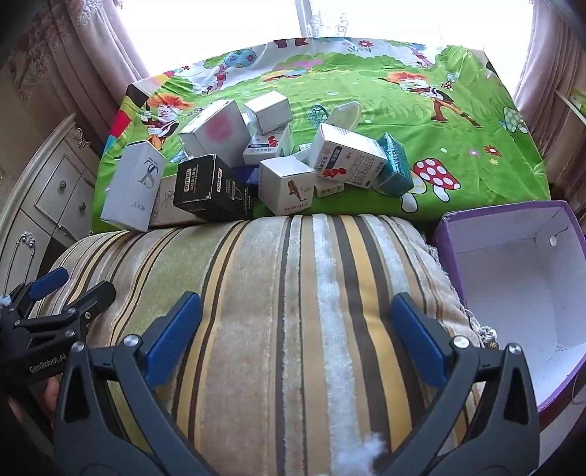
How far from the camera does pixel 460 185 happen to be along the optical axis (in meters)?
0.216

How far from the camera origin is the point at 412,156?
25.2 centimetres

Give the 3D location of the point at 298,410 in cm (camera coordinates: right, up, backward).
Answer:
(0.1, -7.2, -6.7)

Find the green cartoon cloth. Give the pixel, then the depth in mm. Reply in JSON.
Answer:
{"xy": [457, 146], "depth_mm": 253}

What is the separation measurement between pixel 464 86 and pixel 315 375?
58.0 centimetres

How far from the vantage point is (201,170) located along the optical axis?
0.161m

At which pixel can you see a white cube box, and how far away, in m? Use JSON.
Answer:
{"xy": [288, 186], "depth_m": 0.204}

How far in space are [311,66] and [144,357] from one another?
650mm

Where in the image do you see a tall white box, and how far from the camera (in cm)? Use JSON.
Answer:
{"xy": [134, 186], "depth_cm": 17.0}

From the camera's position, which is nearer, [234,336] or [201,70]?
[234,336]

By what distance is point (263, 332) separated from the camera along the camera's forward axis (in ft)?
0.322

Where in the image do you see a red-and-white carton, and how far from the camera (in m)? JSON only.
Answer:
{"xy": [348, 161], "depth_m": 0.204}

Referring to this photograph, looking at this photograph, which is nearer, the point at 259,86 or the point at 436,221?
the point at 436,221

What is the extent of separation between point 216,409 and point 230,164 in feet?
0.802

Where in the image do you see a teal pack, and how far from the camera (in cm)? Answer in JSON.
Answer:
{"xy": [394, 164], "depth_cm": 20.2}

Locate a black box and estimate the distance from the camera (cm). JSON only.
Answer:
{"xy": [208, 186], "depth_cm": 15.5}

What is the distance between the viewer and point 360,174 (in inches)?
8.48

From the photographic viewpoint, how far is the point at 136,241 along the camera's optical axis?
0.560 ft

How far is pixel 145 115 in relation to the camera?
0.402 metres

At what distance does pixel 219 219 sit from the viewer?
18.5cm

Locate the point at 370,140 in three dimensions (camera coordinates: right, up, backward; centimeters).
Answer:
(7.8, 9.2, -21.7)

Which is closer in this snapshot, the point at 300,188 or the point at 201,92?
the point at 300,188

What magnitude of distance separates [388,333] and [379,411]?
40 mm
